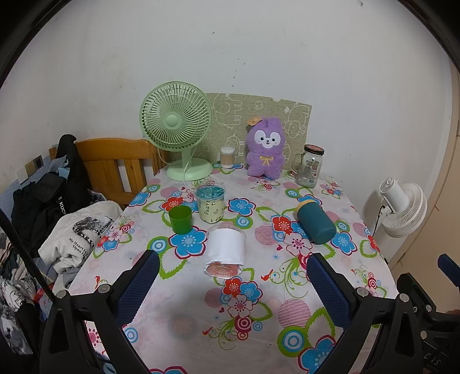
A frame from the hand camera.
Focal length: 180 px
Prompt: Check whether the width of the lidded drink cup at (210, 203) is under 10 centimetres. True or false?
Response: True.

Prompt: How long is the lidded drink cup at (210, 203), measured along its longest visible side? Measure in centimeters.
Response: Approx. 9.8 centimetres.

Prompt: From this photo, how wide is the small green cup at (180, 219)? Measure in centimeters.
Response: Approx. 4.9 centimetres.

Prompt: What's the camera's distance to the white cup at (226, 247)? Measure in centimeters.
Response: Approx. 28.3 centimetres.

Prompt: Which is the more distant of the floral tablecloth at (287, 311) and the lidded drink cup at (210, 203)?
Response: The lidded drink cup.

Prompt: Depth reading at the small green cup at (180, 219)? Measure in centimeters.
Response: Approx. 39.2 centimetres.

